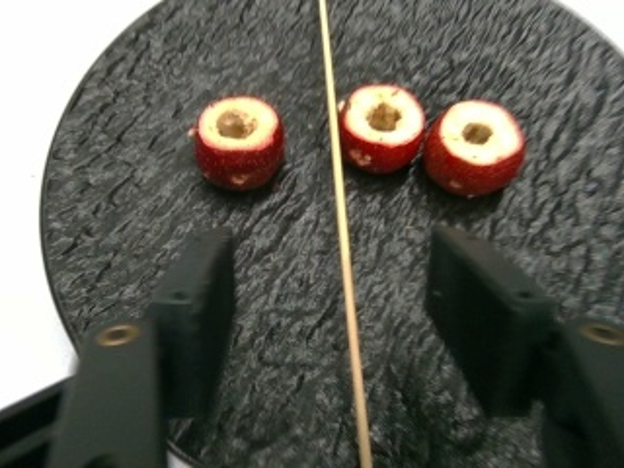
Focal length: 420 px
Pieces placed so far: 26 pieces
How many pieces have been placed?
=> 26 pieces
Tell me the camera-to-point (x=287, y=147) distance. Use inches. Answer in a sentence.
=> Point (x=287, y=147) is at a depth of 6 inches.
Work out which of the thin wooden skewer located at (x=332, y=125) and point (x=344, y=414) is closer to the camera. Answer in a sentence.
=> Of the thin wooden skewer located at (x=332, y=125) and point (x=344, y=414), the camera is closer to point (x=344, y=414).
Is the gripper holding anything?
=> No, the gripper's fingers are open with nothing held between them.
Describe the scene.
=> Three red pieces with pale tops and hollow centres sit on a round, dark, textured surface. A thin wooden stick runs between them, with one piece on its left and two on its right. Blurry dark gripper fingers show in the foreground.
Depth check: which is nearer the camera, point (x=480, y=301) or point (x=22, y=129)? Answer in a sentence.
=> When point (x=480, y=301) and point (x=22, y=129) are compared by distance to the camera, the closer is point (x=480, y=301).
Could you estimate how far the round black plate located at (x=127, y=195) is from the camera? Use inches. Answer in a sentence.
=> Looking through the camera, the round black plate located at (x=127, y=195) is about 5 inches away.
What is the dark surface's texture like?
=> It has a rough, rippled texture that looks like slate.
